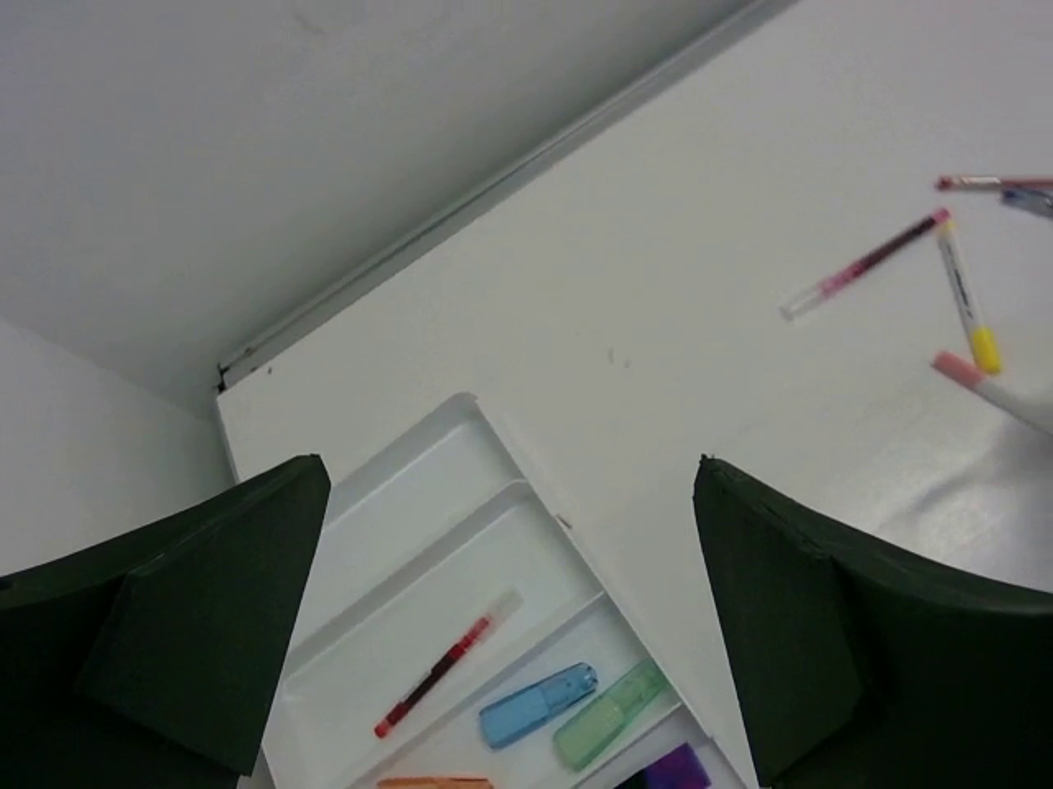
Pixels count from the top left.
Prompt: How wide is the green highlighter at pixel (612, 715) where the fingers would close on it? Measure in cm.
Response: approx. 2.4 cm

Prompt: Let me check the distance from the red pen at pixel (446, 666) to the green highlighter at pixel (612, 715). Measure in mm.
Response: approx. 125 mm

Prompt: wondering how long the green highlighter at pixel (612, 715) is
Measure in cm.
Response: approx. 8.6 cm

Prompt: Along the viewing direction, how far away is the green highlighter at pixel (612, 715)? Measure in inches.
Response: approx. 16.0 in

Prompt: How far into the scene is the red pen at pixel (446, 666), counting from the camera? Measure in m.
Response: approx. 0.460 m

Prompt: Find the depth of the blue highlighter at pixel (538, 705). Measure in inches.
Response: approx. 16.6 in

